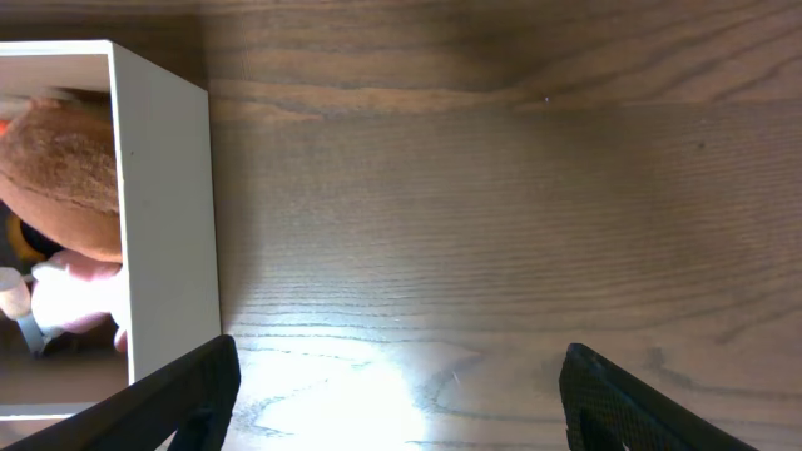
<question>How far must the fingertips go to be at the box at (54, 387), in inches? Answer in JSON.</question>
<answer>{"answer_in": 9.8}</answer>
